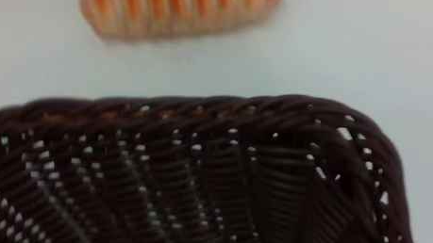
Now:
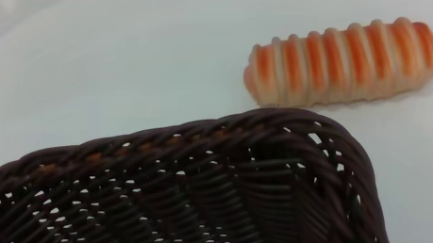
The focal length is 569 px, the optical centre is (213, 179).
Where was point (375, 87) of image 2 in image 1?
[218, 18]
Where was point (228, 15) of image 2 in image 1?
out of view
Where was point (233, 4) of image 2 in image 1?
out of view
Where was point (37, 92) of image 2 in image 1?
out of view
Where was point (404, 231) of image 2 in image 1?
hidden
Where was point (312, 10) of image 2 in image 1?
out of view
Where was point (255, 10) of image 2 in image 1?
out of view
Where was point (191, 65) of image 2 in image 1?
out of view
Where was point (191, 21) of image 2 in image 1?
out of view
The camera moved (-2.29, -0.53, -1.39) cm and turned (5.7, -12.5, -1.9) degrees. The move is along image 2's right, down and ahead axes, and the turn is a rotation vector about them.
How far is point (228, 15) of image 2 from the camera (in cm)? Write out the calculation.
Same point in image 1: out of view, so can't triangulate
Depth ≈ 51.9 cm
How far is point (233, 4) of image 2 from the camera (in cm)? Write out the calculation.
Same point in image 1: out of view, so can't triangulate
Depth ≈ 52.9 cm
